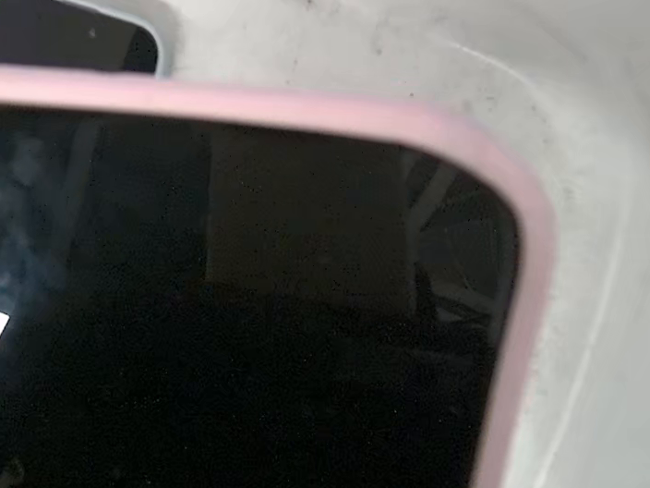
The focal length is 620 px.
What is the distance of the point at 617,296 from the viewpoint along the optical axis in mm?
231

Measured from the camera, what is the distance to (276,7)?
0.224 m

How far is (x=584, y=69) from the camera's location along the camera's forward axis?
21.8 cm

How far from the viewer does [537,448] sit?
23.9 cm

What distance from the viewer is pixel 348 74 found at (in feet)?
0.746

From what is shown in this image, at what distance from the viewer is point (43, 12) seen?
21.6 centimetres

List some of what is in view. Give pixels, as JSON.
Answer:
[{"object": "pink-cased phone", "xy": [187, 392]}]

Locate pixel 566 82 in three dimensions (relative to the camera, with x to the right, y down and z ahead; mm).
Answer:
(71, -48, 224)

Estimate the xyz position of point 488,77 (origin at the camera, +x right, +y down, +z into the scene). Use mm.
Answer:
(50, -52, 228)

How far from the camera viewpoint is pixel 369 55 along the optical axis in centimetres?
22.7

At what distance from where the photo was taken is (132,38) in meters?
0.219
